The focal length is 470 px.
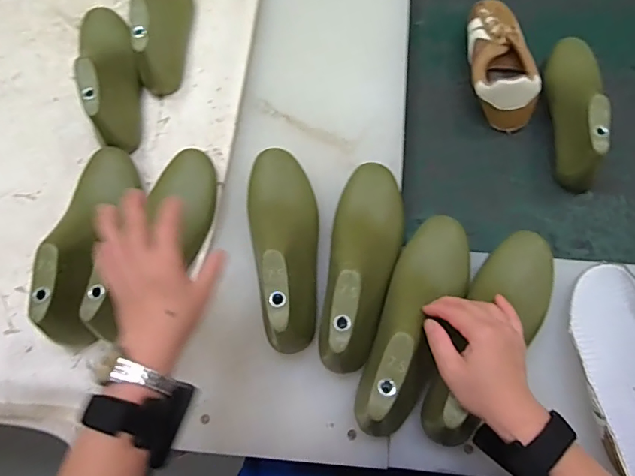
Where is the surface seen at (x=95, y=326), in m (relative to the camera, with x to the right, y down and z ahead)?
(-0.224, 0.090, 0.481)

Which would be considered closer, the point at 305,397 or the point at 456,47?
the point at 305,397

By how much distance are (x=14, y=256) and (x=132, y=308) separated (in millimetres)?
302

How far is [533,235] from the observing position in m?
0.501

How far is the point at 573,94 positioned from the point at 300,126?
1.185 ft

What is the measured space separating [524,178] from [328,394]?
39.6 centimetres

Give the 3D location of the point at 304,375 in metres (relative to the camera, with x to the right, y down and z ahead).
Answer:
(-0.014, 0.150, 0.508)

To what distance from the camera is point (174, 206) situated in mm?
435

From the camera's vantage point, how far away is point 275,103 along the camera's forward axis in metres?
0.653

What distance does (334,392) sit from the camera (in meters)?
0.497

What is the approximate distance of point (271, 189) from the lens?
1.801ft

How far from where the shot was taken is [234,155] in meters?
0.624

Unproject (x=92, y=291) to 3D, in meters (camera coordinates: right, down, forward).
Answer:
(-0.221, 0.053, 0.470)

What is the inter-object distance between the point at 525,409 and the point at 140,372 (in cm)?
30.5

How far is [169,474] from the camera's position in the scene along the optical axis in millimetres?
1205

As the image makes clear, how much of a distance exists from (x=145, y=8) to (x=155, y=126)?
0.493 feet

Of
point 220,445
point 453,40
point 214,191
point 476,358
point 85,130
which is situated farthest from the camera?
point 453,40

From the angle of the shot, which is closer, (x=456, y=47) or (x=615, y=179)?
(x=615, y=179)

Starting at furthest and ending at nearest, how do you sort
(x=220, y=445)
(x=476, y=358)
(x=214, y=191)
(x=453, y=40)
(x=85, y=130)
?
1. (x=453, y=40)
2. (x=85, y=130)
3. (x=214, y=191)
4. (x=220, y=445)
5. (x=476, y=358)

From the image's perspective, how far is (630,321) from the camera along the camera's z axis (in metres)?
0.467

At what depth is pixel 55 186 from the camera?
0.634 m

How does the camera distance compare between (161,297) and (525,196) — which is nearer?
(161,297)

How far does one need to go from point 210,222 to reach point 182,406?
23.5 centimetres
